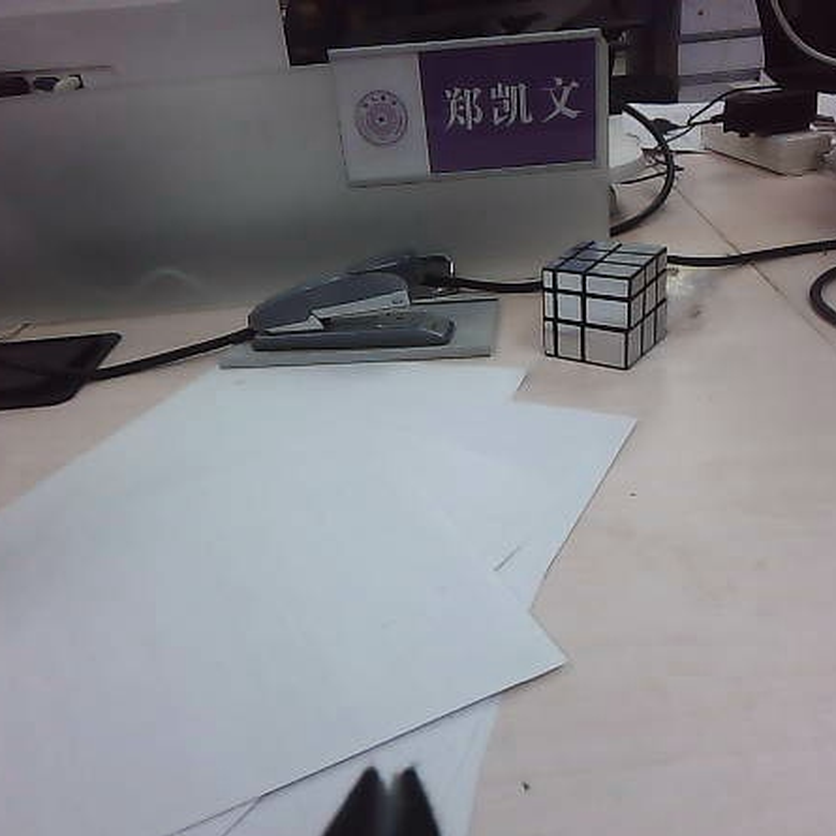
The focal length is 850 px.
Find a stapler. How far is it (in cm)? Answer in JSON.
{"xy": [356, 310], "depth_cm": 56.3}
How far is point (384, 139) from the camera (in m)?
0.601
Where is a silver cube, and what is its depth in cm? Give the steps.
Position in the image: (603, 299)
Edges: (543, 306), (665, 306)
Span in the image = 665 − 543 = 122 px
Real span ≈ 7.6 cm
Distance = focal length × real span ÷ span in the image = 850 × 7.6 ÷ 122 = 53.0 cm
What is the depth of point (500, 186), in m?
0.620
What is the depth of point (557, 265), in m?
0.510
